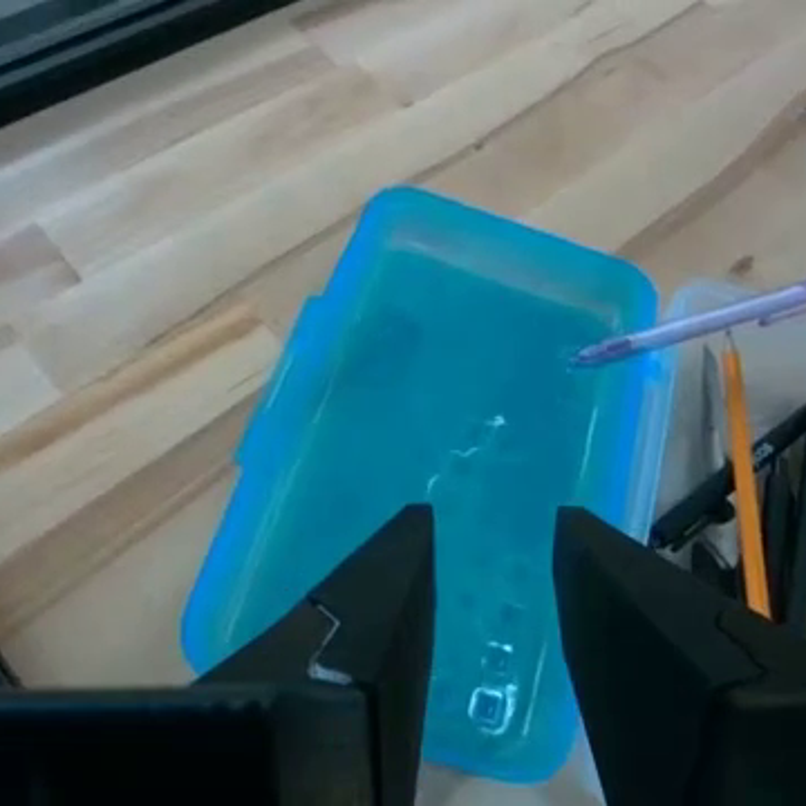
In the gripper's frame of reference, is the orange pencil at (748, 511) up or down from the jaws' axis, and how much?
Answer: 0.081 m down
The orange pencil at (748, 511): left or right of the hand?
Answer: right
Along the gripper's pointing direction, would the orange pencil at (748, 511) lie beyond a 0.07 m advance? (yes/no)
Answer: yes
